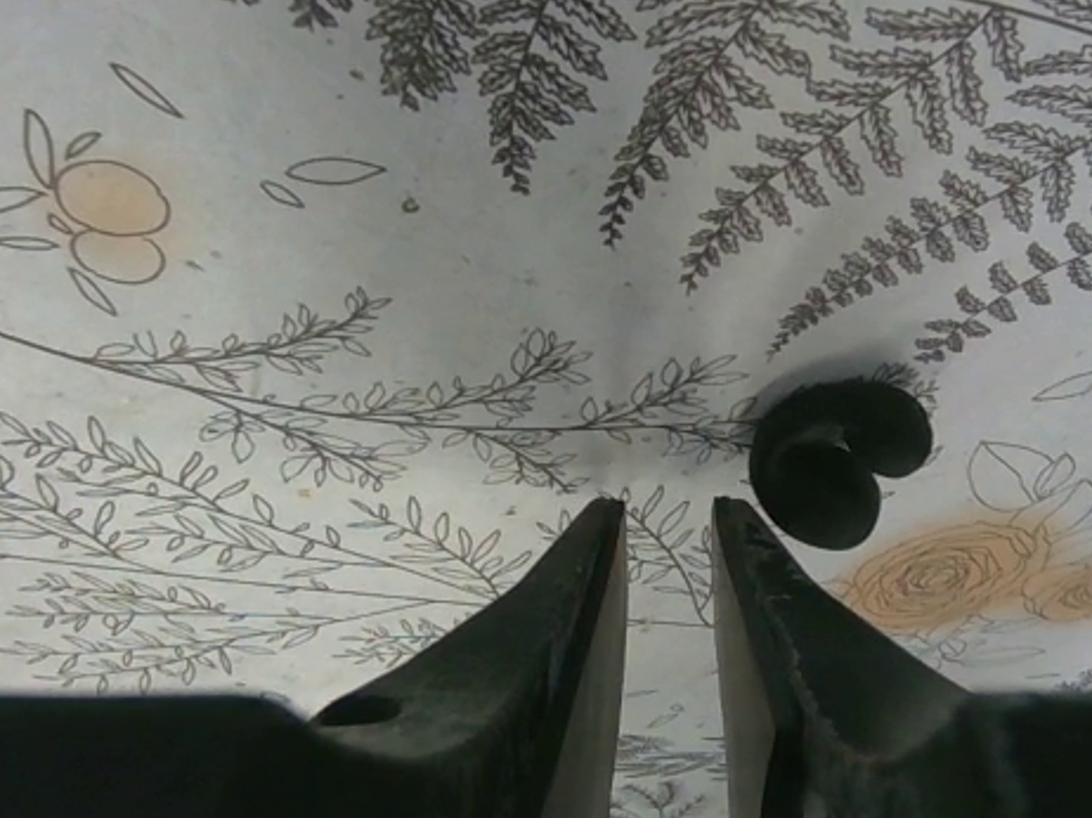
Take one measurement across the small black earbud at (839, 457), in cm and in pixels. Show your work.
Actual span ≈ 2.0 cm
Endpoints: (771, 406), (877, 486)
Span in pixels = sqrt((877 - 771)^2 + (486 - 406)^2) = 133 px
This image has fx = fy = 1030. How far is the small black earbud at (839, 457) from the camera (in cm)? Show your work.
Distance from the camera = focal length * actual span / span in pixels = 1030 * 2.0 / 133 = 15.5 cm
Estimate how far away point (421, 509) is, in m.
0.15
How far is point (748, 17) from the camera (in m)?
0.10
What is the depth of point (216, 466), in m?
0.14
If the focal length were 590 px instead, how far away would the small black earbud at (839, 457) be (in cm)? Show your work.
Distance from the camera = focal length * actual span / span in pixels = 590 * 2.0 / 133 = 8.9 cm
